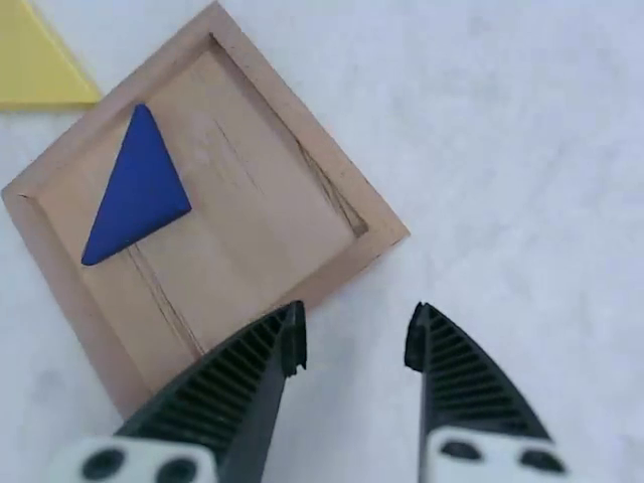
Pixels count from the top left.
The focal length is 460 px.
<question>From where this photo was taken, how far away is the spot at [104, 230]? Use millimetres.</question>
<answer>188 millimetres</answer>
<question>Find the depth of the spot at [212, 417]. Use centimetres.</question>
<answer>8.7 centimetres</answer>
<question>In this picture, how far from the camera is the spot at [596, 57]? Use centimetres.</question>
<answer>14.5 centimetres</answer>
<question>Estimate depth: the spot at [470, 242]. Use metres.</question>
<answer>0.151 metres</answer>
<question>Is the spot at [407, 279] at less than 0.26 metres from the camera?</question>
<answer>Yep</answer>
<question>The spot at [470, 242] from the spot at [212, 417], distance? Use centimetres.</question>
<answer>10.0 centimetres</answer>
